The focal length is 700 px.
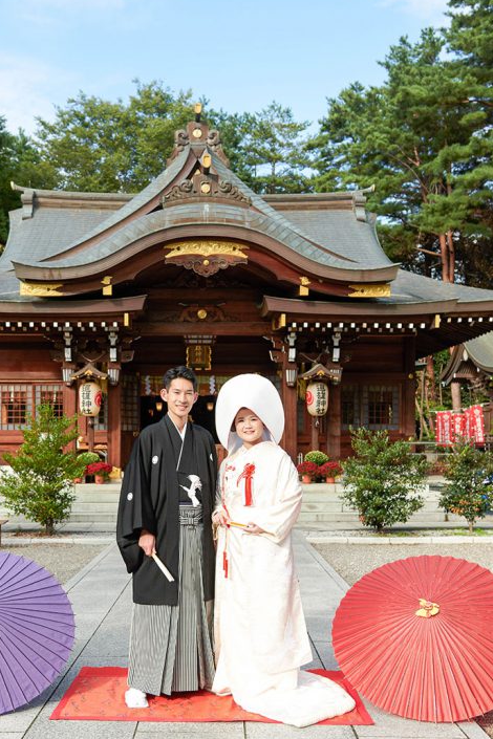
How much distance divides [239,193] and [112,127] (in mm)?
21507

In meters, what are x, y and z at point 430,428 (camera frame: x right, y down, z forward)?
(6.69, 2.17, 25.98)

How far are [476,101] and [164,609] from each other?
3094 cm

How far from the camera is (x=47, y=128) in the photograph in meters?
36.1

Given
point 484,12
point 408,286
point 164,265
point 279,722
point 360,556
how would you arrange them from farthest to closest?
1. point 484,12
2. point 408,286
3. point 164,265
4. point 360,556
5. point 279,722

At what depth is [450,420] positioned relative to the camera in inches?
606

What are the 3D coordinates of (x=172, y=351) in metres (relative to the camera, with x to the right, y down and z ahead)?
(-1.82, -0.43, 17.22)

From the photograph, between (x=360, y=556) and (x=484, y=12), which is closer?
(x=360, y=556)

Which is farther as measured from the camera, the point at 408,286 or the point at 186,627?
the point at 408,286

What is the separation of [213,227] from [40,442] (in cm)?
661

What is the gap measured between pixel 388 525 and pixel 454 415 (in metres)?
4.99

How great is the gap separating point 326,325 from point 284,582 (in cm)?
1226

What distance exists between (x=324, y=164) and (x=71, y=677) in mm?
35763

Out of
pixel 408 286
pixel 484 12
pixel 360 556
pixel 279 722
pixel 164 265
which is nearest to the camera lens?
pixel 279 722

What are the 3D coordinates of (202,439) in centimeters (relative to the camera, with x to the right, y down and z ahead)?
(-25, 40, 400)

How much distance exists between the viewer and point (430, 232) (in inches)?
1187

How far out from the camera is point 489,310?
16.2 m

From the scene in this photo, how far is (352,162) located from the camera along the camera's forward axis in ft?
108

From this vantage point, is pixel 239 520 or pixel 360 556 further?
pixel 360 556

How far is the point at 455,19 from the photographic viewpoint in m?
32.0

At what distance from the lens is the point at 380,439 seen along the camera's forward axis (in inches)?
423

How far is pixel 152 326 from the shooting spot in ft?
53.4

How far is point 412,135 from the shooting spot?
3026 cm
